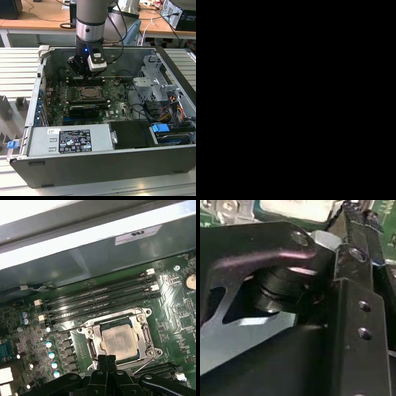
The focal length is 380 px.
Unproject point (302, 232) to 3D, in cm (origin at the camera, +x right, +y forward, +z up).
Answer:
(0.2, 11.6, 2.0)

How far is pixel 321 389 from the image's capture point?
7.0 cm

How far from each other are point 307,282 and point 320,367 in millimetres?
40

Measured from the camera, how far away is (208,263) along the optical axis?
0.084 meters

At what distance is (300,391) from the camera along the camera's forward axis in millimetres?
72

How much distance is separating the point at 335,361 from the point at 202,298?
2.8 centimetres

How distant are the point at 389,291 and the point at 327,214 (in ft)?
0.336

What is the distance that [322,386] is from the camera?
0.232 feet

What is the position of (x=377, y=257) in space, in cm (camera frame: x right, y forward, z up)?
(2.9, 13.6, 1.5)

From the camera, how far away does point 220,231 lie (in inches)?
3.79

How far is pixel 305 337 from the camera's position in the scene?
8.4 cm

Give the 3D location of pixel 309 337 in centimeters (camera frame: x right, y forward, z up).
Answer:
(0.3, 8.5, -0.8)

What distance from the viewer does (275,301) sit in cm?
11.0

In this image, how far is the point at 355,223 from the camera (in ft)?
0.480

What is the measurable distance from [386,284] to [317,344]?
43mm

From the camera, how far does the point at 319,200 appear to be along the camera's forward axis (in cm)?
19.9

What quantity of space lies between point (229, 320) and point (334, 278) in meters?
0.031
